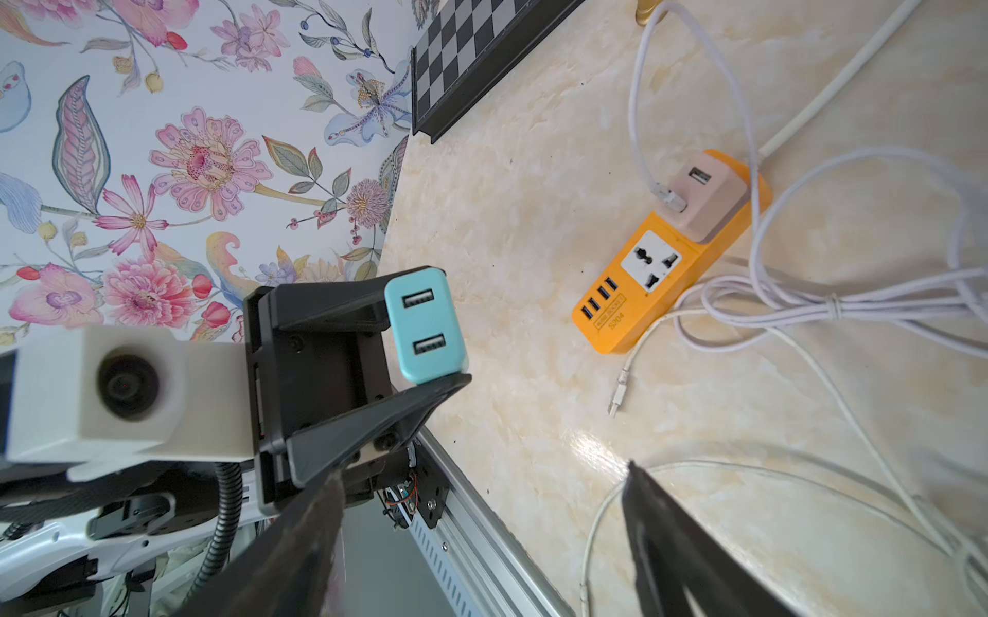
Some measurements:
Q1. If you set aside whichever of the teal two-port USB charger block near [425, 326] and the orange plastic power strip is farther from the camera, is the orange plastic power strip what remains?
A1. no

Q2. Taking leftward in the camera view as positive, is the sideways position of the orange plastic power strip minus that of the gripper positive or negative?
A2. negative

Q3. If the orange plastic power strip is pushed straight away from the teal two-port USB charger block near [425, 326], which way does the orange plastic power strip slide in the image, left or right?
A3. right

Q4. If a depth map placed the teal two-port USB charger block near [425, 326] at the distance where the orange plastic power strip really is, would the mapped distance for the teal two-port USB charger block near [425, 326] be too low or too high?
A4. too high

